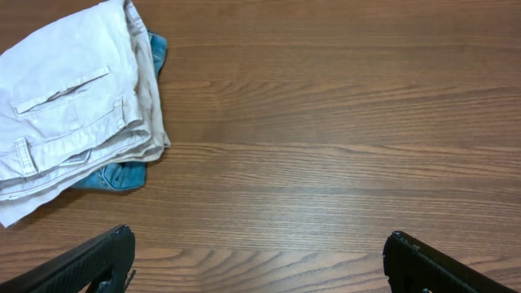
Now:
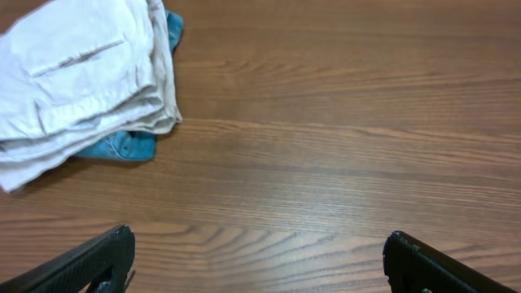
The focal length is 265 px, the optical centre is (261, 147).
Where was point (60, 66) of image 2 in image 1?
[47, 100]
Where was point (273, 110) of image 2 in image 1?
[257, 130]
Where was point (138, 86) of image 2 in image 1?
[125, 121]
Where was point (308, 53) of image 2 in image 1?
[291, 69]
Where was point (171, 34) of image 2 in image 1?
[155, 57]
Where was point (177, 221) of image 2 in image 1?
[170, 246]
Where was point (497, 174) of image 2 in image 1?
[469, 186]
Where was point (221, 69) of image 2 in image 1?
[206, 90]
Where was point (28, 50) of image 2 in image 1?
[15, 84]
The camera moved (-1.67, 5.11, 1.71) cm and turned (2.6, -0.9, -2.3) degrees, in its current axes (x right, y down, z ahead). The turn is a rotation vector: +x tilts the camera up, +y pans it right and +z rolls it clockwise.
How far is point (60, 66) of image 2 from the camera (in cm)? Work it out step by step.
Same point in image 1: (47, 100)
Lens distortion: small
With the camera's turn undone = (47, 100) rotated by (-2.6, 0.9, 2.3) degrees = (57, 105)
Parallax in y = 105 - 66 = 39 px
Pixels from centre = 105 - 147 = -42 px
Depth = (focal length · move down - pixels from centre · move ahead) / parallax = (265 · 5.11 - (-42) · 1.71) / 39 = (1354.15 - (-71.82)) / 39 = 1425.97 / 39 = 36.6 cm
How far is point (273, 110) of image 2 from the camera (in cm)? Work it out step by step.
Same point in image 1: (257, 130)
Lens distortion: small
With the camera's turn undone = (257, 130) rotated by (-2.6, 0.9, 2.3) degrees = (262, 142)
Parallax in y = 142 - 110 = 32 px
Pixels from centre = 142 - 147 = -5 px
Depth = (focal length · move down - pixels from centre · move ahead) / parallax = (265 · 5.11 - (-5) · 1.71) / 32 = (1354.15 - (-8.55)) / 32 = 1362.7 / 32 = 42.6 cm
